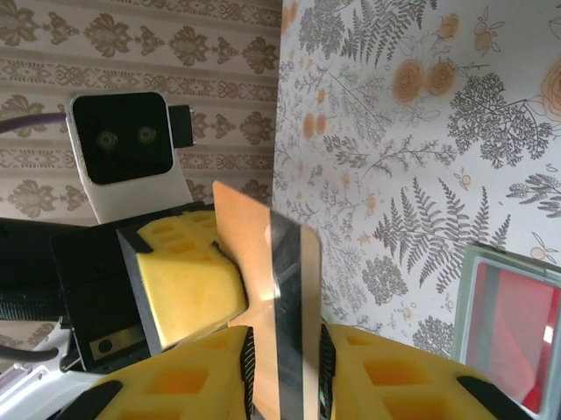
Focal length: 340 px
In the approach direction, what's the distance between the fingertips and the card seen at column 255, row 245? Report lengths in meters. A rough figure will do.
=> ~0.01 m
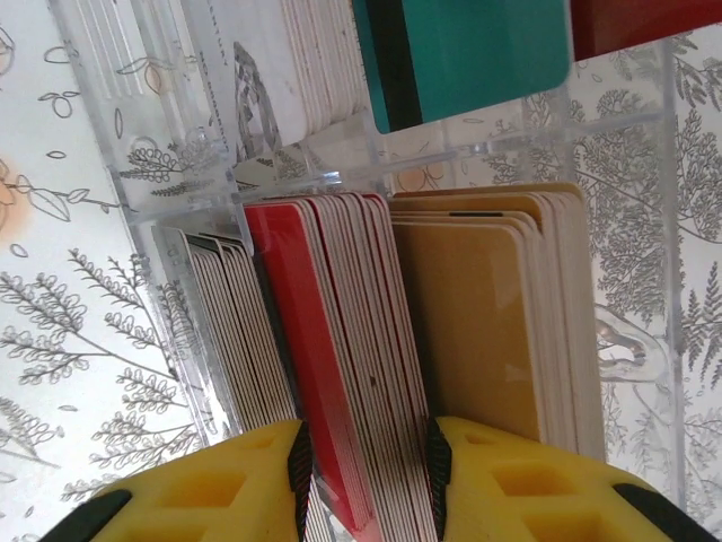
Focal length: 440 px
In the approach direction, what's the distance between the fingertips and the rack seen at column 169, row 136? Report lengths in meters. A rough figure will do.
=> ~0.07 m
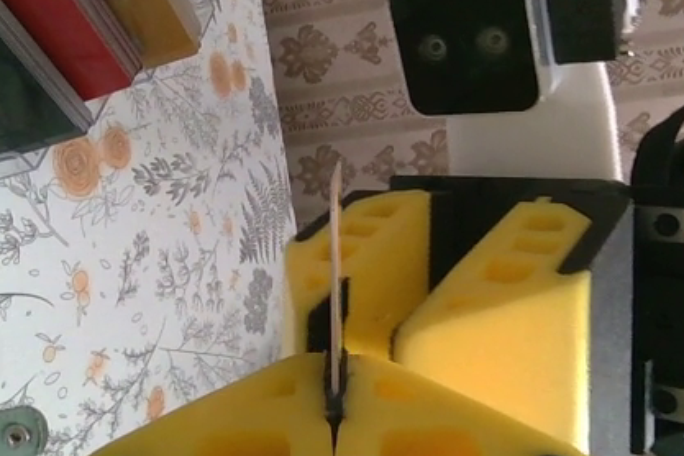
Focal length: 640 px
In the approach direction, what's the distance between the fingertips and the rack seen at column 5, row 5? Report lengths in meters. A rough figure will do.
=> ~0.17 m
